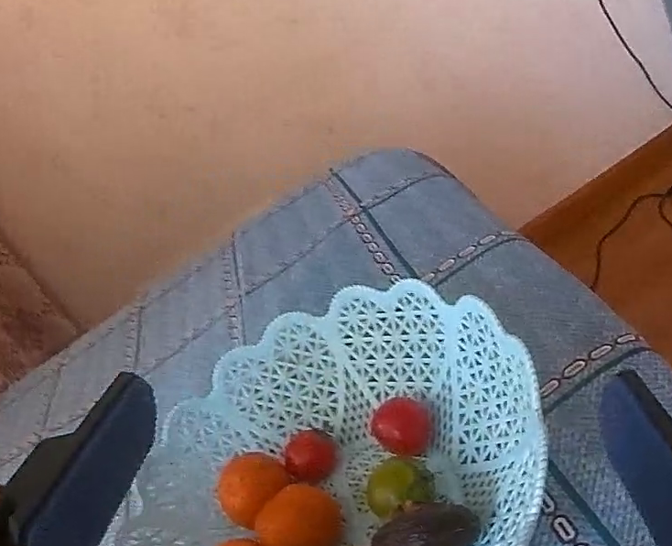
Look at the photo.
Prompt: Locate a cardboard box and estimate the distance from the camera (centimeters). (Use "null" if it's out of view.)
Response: null

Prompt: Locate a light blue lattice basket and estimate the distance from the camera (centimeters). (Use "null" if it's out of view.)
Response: (471, 355), 24.4 centimeters

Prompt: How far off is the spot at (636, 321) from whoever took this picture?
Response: 108.5 centimeters.

